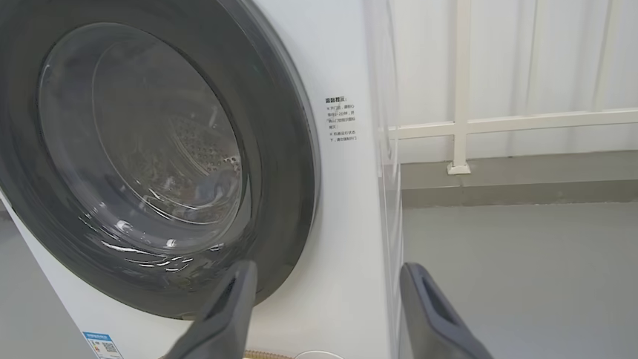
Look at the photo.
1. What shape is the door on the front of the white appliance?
The door is round.
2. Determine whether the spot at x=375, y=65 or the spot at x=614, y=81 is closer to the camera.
The spot at x=375, y=65.
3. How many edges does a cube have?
A cube has twelve edges.
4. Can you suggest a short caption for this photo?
Gripper facing a front-loading washing machine
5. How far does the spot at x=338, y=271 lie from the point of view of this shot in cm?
45.3 cm.
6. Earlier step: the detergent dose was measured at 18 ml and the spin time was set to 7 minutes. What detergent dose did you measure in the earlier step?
The detergent dose was 18 ml.
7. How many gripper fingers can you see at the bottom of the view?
There are two gripper fingers in view.
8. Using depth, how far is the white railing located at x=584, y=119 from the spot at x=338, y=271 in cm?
103.1 cm.
